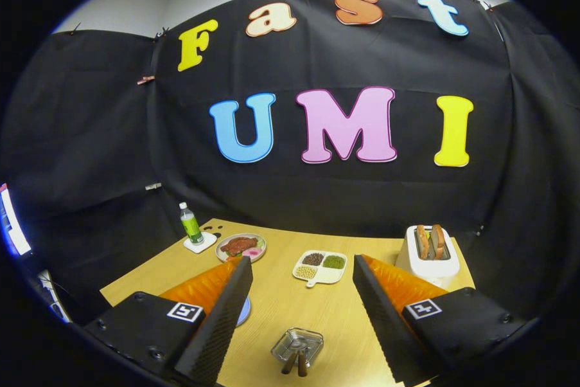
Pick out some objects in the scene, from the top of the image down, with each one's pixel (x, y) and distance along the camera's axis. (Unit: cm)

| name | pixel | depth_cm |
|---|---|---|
| yellow letter I | [456, 110] | 58.2 |
| blue letter U | [222, 112] | 83.0 |
| pink letter M | [369, 116] | 68.2 |
| green bottle | [191, 225] | 74.5 |
| plate of meat | [252, 245] | 75.4 |
| white toaster | [440, 272] | 30.9 |
| white divided tray | [322, 274] | 57.0 |

